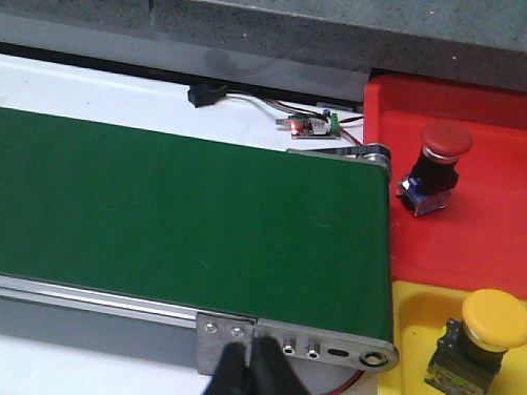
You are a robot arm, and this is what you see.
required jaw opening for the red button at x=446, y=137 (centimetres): 4
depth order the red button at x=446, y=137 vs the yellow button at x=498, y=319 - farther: red button
